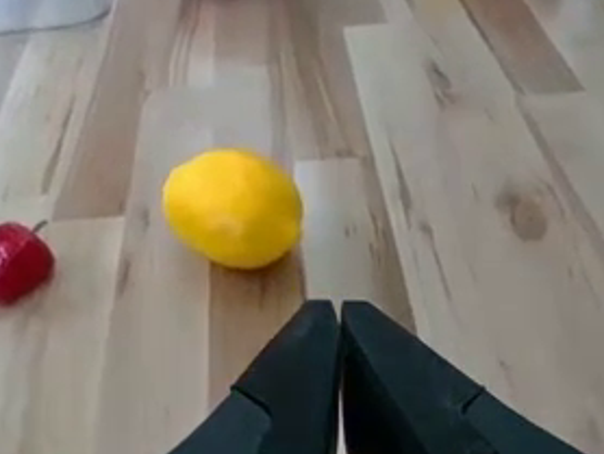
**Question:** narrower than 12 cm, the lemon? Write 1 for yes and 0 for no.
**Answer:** 1

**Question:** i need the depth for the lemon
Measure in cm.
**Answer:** 30.1

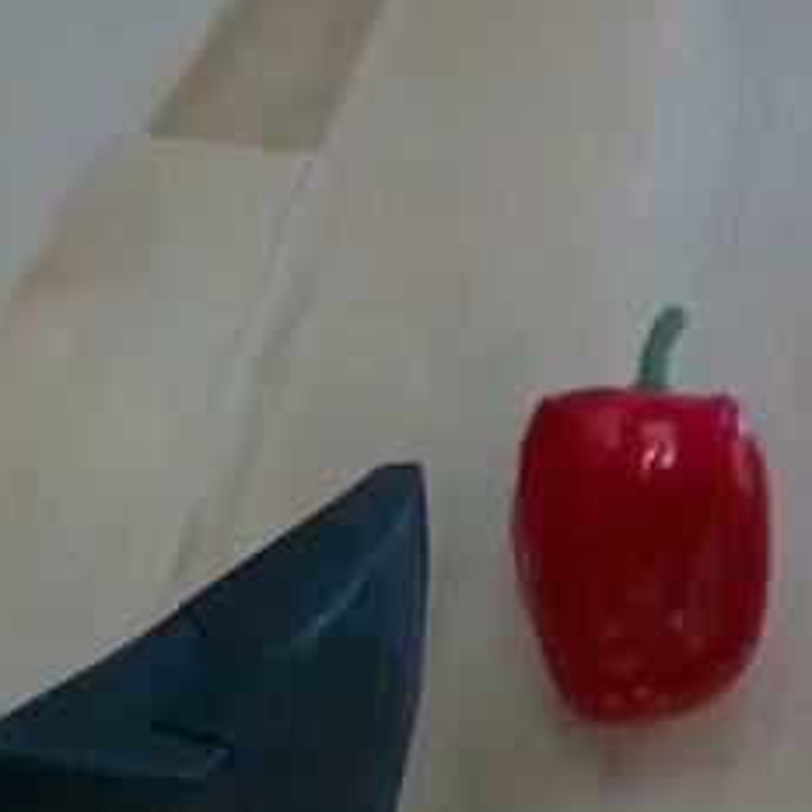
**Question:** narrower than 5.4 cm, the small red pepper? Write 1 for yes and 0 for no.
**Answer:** 1

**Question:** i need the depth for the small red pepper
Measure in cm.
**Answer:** 11.8

